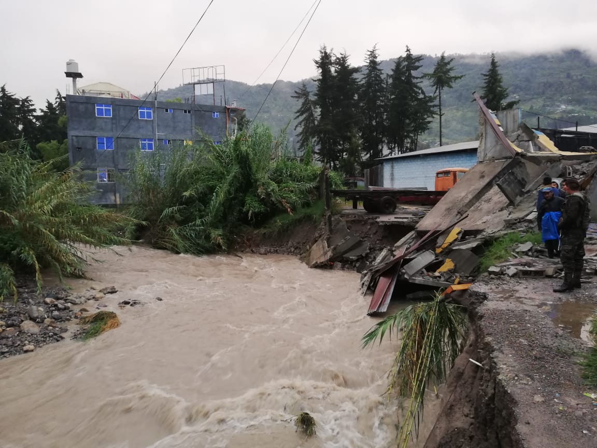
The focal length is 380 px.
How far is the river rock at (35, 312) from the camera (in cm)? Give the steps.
Endpoints: (27, 313), (45, 313)
Real size ≈ 28.9 cm
Size in the image = 45 - 27 = 18 px
Depth = focal length × real size / size in the image = 380 × 28.9 / 18 = 610.1 cm
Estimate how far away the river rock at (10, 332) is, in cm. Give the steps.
Endpoints: (0, 335), (19, 330)
Real size ≈ 28.5 cm
Size in the image = √((19 - 0)² + (335 - 330)²) = 20 px
Depth = focal length × real size / size in the image = 380 × 28.5 / 20 = 541.5 cm
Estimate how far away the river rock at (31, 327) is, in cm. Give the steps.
Endpoints: (20, 324), (40, 331)
Real size ≈ 31.2 cm
Size in the image = √((40 - 20)² + (331 - 324)²) = 21 px
Depth = focal length × real size / size in the image = 380 × 31.2 / 21 = 564.6 cm
